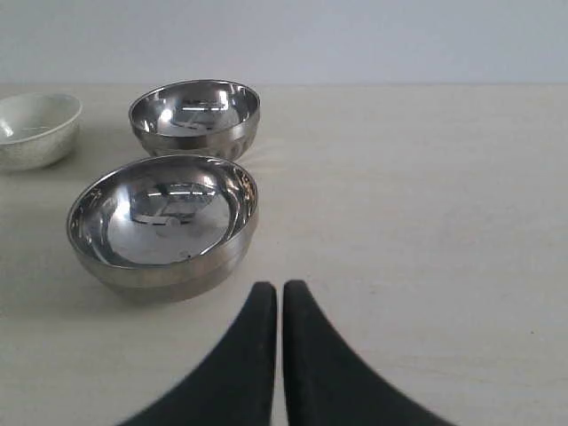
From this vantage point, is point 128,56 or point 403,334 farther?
point 128,56

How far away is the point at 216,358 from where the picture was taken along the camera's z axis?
79 mm

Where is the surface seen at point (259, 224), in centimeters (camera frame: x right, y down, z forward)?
(-2.2, 2.7, 40.7)

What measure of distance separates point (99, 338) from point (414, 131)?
413 mm

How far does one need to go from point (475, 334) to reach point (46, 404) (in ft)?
0.929

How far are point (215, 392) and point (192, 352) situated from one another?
24.8cm

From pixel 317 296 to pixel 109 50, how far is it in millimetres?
514

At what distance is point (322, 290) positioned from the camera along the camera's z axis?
34.1cm

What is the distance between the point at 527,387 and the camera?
0.902ft

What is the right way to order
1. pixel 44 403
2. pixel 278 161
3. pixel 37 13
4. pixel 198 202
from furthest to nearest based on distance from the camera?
pixel 37 13
pixel 278 161
pixel 198 202
pixel 44 403

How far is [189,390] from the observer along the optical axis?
6.9 centimetres

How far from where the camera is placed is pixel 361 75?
650 millimetres

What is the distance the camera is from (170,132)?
47.7 centimetres

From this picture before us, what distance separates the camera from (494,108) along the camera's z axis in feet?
1.935

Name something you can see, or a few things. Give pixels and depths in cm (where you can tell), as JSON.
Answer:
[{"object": "larger steel bowl", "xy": [162, 224], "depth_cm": 38.8}, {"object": "smaller steel bowl", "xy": [196, 116], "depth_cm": 49.3}, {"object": "white bowl", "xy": [35, 130]}]

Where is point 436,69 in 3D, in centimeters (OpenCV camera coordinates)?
(22.3, -18.2, 64.0)

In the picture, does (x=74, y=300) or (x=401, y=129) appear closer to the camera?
(x=74, y=300)

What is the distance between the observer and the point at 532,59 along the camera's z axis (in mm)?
622
